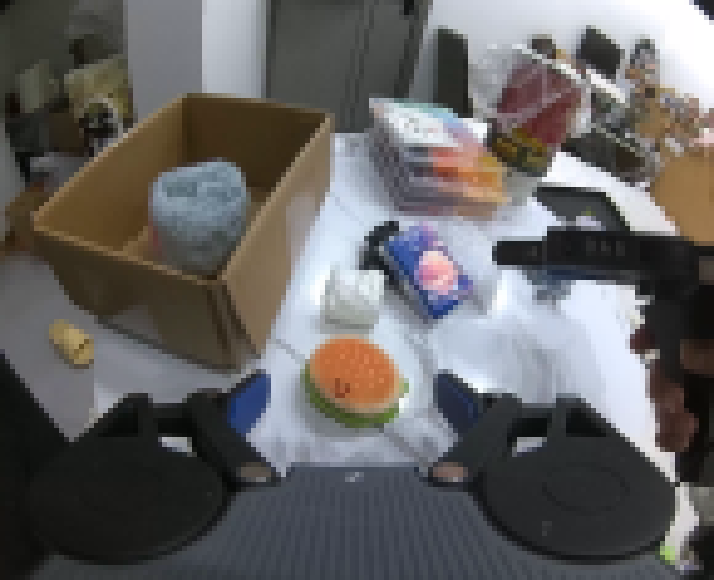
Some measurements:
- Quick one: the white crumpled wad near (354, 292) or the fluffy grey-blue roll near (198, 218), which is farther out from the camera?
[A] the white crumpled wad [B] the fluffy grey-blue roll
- [A] the white crumpled wad
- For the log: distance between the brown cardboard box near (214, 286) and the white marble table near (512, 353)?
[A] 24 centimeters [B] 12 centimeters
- [A] 24 centimeters
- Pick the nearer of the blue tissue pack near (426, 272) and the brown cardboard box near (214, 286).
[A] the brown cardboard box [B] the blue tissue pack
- [A] the brown cardboard box
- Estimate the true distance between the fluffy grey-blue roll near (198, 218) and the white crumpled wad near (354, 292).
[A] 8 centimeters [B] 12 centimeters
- [B] 12 centimeters
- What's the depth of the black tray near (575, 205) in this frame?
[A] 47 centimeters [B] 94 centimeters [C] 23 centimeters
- [B] 94 centimeters
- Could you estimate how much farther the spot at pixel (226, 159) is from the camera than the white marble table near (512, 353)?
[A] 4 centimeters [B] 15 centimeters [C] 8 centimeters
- [A] 4 centimeters
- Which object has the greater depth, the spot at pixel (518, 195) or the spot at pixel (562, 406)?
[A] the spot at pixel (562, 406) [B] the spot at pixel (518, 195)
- [B] the spot at pixel (518, 195)
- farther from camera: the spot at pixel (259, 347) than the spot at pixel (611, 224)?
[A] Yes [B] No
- [B] No
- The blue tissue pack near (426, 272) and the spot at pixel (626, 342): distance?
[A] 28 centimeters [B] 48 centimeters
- [A] 28 centimeters
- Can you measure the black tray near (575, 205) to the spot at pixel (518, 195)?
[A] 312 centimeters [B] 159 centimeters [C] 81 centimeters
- [C] 81 centimeters
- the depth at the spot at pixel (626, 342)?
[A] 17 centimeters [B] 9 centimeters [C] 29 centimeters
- [C] 29 centimeters
